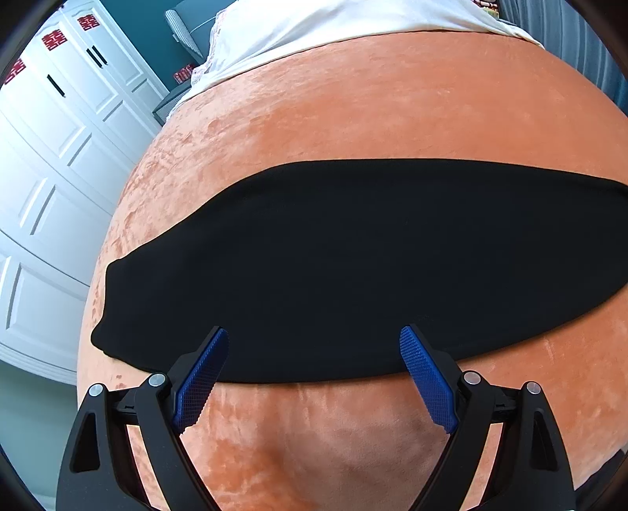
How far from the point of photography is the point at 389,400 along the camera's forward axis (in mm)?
154

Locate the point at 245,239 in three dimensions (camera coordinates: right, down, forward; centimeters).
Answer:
(-7.0, -2.5, 23.9)

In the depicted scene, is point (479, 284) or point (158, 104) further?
point (158, 104)

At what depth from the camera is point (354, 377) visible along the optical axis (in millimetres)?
166

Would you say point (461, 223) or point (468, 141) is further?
point (468, 141)

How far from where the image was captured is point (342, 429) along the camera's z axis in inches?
6.03

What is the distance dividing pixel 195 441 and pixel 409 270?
0.860ft

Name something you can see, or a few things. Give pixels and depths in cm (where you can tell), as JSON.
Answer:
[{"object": "bed", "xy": [392, 102], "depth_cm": 31.1}, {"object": "white wardrobe doors", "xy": [51, 165]}, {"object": "black pants", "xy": [353, 267], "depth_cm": 19.5}]

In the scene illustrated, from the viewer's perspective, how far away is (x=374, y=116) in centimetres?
30.6

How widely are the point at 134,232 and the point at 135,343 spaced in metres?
0.260

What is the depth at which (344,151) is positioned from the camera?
0.287m

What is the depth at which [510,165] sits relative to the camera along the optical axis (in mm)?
182

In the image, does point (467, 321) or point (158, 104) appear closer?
point (467, 321)

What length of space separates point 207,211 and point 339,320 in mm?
208

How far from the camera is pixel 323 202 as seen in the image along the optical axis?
22.8cm

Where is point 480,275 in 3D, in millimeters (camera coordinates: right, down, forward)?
(129, 9, 159)

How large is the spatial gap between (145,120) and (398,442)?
79.16 inches

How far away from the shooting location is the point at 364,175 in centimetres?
22.6
